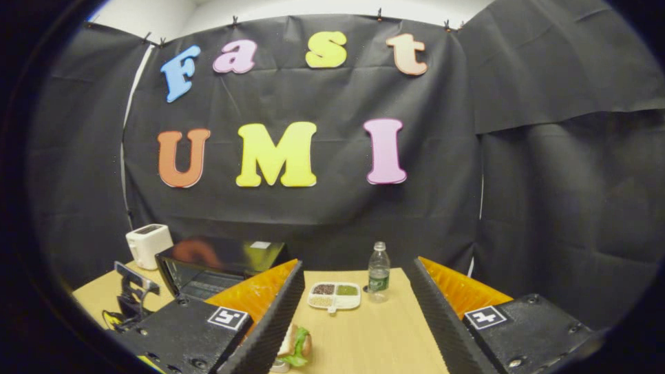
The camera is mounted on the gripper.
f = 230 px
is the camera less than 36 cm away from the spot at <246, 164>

No.

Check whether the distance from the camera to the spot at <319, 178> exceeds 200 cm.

No.

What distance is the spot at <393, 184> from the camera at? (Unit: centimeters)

Roughly 87.9 cm.

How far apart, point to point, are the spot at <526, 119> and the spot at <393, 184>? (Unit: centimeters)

Roughly 60.9 cm.

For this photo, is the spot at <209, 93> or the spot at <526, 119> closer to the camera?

The spot at <526, 119>.

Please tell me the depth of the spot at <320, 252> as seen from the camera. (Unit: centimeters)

Roughly 90.8 cm.

